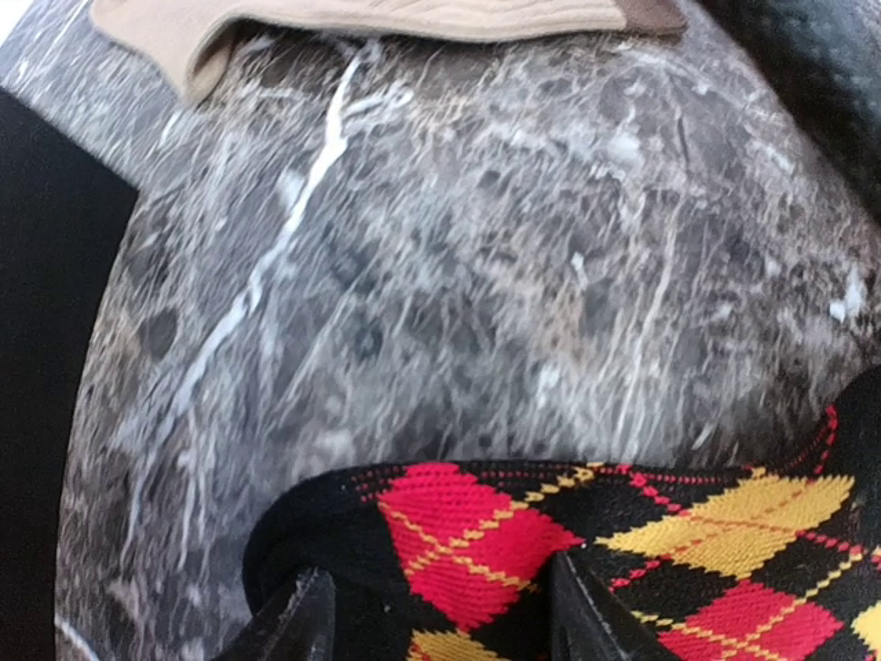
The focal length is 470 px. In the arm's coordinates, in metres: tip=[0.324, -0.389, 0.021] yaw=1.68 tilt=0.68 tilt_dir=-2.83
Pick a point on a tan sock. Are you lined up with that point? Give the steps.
Tan sock: at (185, 35)
Going straight down, the gripper lands at: (440, 583)
Gap right in the image ≈ -0.107 m
Gap up in the image ≈ 0.194 m
Image right, in the arm's axes = (cos(yaw), sin(yaw)) = (cos(1.68), sin(1.68)) = (-0.109, 0.994)
Image up, in the arm's axes = (-sin(yaw), cos(yaw)) = (-0.994, -0.109)
Move = gap right · image right + gap up · image up = -0.107 · (-0.109, 0.994) + 0.194 · (-0.994, -0.109) = (-0.181, -0.128) m
Goal = tip + move = (0.324, -0.389) + (-0.181, -0.128) = (0.143, -0.517) m
Distance to move = √((-0.181)² + (-0.128)²) = 0.222 m
Lined up (within 0.02 m)? 0.222 ≥ 0.02, so no
